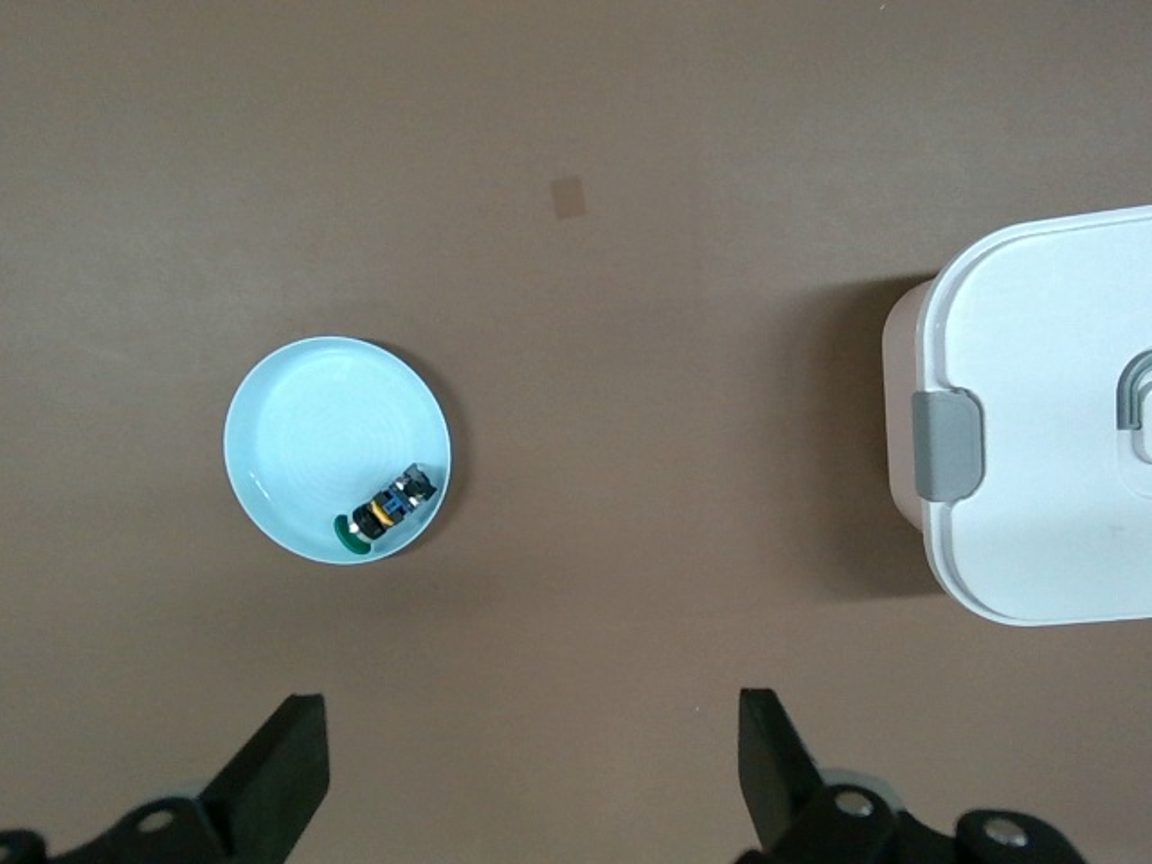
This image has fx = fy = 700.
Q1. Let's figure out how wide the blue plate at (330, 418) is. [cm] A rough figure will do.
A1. 18 centimetres

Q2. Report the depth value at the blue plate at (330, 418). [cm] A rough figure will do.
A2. 57 centimetres

